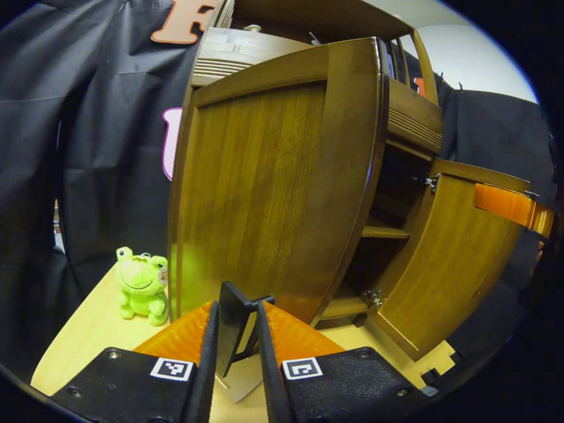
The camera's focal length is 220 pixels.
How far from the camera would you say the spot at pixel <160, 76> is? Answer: 488 millimetres
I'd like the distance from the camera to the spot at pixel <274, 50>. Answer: 248 millimetres
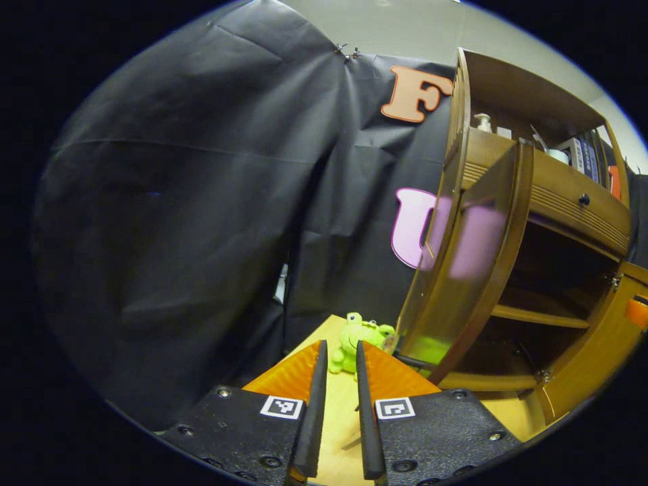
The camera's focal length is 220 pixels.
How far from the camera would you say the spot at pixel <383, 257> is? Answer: 736 millimetres
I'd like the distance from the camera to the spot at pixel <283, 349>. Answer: 764 millimetres
